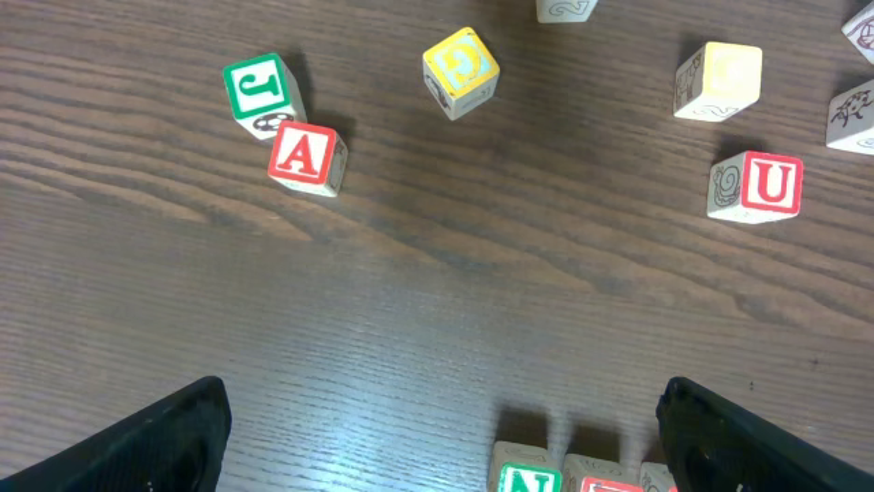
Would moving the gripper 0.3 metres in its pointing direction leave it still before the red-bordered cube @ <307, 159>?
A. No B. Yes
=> A. No
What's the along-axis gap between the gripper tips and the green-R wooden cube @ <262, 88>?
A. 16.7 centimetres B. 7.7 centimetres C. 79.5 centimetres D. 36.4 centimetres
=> A. 16.7 centimetres
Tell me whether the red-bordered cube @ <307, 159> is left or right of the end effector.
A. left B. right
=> A. left
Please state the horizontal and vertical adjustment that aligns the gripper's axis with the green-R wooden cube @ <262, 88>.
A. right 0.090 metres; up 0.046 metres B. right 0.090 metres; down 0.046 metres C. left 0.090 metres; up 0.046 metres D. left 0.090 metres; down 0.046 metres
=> C. left 0.090 metres; up 0.046 metres
